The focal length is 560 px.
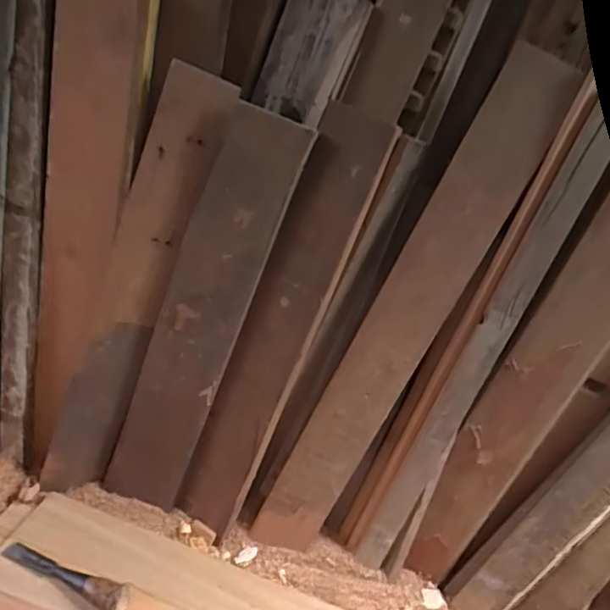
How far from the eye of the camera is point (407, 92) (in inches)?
31.79

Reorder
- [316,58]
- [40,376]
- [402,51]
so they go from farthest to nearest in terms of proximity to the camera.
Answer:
[40,376] → [316,58] → [402,51]

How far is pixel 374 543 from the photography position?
3.310ft

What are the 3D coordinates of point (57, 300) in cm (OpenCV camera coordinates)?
(-41.2, -0.8, 93.7)

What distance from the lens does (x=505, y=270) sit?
83.3 cm

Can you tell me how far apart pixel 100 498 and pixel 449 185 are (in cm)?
81.6

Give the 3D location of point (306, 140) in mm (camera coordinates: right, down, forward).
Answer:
(2, -232, 794)

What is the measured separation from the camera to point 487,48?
862mm

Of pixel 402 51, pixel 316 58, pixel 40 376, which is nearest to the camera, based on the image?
pixel 402 51

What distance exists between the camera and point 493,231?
81.4 cm

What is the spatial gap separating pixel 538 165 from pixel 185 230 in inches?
20.61

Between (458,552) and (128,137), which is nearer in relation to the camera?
(128,137)

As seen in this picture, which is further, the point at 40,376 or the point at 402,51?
the point at 40,376

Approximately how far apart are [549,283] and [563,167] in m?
0.17

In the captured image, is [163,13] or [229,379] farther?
[229,379]

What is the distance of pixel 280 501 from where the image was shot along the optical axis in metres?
0.99

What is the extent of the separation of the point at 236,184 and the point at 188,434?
46.1 cm

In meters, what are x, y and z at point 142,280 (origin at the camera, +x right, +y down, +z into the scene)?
(-0.259, -0.039, 0.902)

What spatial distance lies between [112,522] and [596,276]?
2.942ft

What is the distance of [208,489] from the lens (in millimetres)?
1013

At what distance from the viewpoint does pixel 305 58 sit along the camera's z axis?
2.920 feet

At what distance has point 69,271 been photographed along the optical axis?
90.2 cm

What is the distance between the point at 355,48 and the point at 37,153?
51.8 cm
